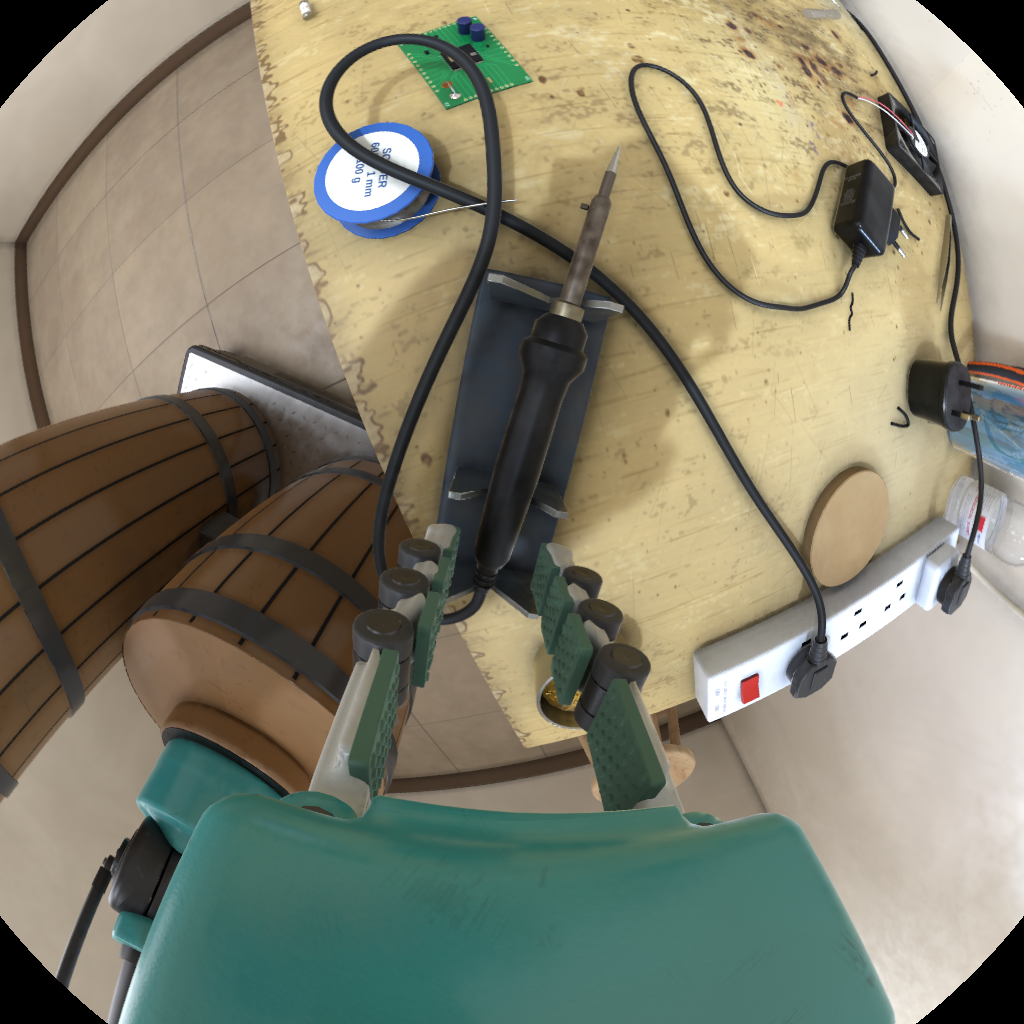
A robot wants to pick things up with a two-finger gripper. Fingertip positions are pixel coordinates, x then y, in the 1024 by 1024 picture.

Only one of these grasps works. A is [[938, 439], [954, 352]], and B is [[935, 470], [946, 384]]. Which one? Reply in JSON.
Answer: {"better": "A", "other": "finger_hits_object"}

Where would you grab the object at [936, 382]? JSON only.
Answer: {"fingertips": [[942, 442], [950, 346]]}

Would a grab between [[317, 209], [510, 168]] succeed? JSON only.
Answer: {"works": true}

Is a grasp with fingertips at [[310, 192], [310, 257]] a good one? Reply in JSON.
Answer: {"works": false, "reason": "slips"}

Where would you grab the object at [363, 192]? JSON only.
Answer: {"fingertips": [[433, 296], [522, 285]]}

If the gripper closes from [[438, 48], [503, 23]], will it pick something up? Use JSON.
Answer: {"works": true}

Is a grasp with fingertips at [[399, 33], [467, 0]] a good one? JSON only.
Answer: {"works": false, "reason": "misses"}

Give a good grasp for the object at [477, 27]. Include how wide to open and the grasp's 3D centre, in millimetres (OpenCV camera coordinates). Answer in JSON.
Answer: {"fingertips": [[448, 45], [492, 24]], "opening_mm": 30, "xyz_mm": [-22, -255, 94]}

